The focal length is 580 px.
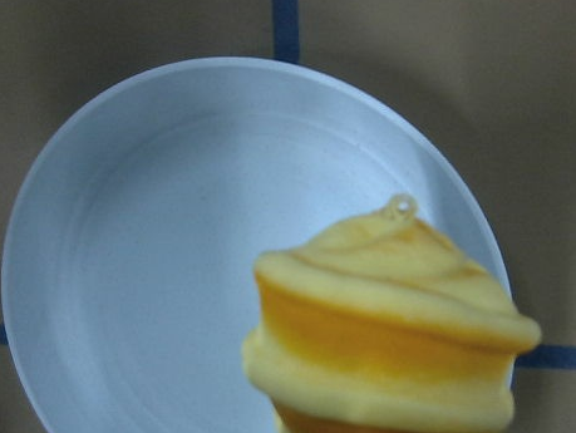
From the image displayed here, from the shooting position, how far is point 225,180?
0.784ft

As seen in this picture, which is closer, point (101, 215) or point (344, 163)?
point (344, 163)

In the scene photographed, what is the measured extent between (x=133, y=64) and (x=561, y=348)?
0.20 metres

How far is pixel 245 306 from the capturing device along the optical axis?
24.6 centimetres

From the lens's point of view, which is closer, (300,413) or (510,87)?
(300,413)

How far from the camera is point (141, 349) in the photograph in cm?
26.3

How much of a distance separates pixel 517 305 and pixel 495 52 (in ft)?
0.31

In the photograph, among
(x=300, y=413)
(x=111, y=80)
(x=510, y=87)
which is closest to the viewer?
(x=300, y=413)

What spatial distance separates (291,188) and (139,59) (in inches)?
3.16

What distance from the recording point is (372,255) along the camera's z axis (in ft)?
0.46

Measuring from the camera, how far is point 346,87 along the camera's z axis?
19.6 centimetres

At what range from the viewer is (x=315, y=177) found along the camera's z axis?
0.23 m

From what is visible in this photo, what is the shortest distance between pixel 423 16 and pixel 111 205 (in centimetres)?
14.4

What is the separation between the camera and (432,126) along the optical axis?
0.709 ft

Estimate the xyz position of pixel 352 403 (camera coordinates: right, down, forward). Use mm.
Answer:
(13, 39, 120)

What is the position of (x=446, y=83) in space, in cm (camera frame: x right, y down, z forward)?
(5.8, -4.8, 21.2)

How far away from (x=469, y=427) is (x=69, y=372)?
191 mm

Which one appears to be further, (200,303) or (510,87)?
(200,303)

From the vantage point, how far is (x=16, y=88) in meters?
0.26

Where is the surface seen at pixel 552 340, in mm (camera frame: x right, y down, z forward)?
(102, 48, 218)

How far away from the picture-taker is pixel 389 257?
13.9 centimetres

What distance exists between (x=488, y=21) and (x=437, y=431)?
147 millimetres

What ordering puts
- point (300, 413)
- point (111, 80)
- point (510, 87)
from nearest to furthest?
point (300, 413)
point (510, 87)
point (111, 80)
